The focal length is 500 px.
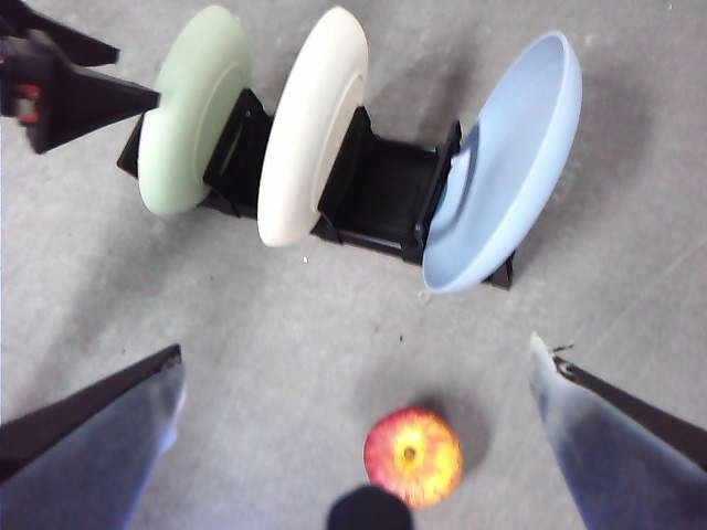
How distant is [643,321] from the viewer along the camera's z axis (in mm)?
393

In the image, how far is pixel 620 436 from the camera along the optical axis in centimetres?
9.2

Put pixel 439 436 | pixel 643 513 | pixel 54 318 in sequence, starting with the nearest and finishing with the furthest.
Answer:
1. pixel 643 513
2. pixel 439 436
3. pixel 54 318

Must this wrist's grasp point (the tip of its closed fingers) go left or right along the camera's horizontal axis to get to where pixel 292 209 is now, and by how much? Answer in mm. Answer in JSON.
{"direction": "left", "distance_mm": 50}

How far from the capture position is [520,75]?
39.4cm

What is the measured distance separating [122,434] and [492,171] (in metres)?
0.380

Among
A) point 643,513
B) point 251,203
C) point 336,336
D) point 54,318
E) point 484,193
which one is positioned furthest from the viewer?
point 54,318

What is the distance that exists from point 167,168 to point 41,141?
95 mm

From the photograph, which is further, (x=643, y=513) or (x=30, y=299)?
(x=30, y=299)

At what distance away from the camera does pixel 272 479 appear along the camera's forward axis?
0.440 metres

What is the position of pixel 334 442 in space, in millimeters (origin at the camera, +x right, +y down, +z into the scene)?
(-25, 156, 434)

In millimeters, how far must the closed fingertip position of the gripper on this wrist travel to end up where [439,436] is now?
250

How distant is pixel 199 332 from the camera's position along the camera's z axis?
1.670 ft

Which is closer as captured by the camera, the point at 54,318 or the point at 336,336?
the point at 336,336

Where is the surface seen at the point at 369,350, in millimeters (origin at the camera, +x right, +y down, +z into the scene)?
(7, 79, 452)

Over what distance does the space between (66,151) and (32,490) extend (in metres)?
0.699

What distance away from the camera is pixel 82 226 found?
606 millimetres

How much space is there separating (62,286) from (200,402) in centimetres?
24.4

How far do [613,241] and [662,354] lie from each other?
98 mm

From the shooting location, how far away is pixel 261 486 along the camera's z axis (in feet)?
1.446

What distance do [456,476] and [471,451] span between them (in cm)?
5.4

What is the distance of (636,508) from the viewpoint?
0.289 feet

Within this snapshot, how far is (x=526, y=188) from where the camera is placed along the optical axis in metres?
0.274

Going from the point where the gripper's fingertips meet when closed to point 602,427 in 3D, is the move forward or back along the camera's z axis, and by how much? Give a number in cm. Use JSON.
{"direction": "back", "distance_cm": 3.7}

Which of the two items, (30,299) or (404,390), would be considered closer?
(404,390)

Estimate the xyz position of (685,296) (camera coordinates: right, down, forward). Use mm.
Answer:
(252, 26, 390)

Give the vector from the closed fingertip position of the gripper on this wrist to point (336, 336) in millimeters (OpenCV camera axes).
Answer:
(-24, 42, 331)
